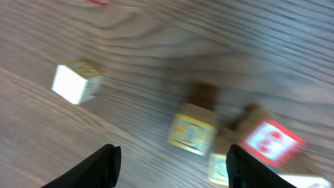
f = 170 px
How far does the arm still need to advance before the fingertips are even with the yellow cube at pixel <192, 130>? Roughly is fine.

0.04 meters

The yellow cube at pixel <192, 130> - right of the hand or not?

yes

